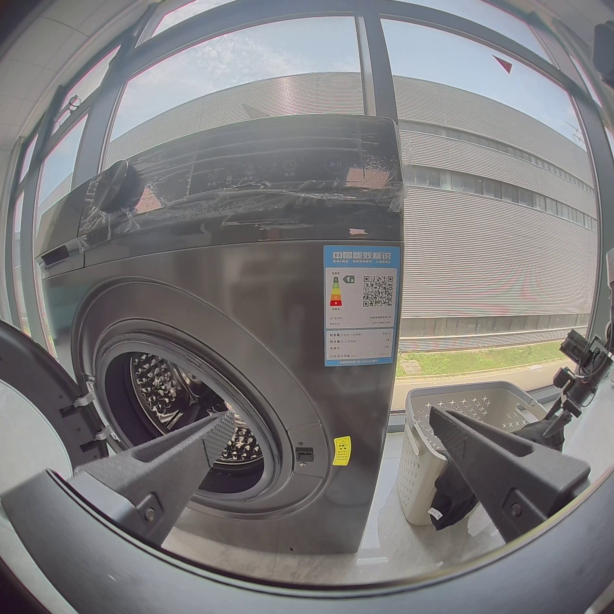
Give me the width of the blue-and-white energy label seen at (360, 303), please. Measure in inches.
~2.6 in
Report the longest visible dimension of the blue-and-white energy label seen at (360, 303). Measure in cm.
~10.9 cm
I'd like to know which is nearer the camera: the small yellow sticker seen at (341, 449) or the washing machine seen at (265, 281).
The washing machine
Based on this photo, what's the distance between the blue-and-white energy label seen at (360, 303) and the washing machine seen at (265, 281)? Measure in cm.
~8.4 cm
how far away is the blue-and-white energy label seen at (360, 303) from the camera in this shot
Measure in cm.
~17.8 cm
